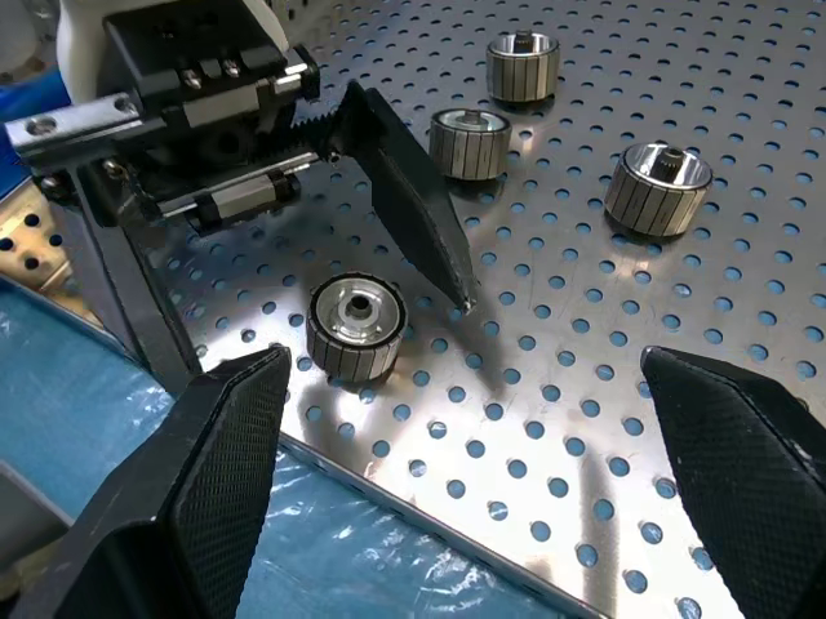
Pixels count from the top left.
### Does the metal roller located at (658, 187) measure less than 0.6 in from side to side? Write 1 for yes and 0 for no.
0

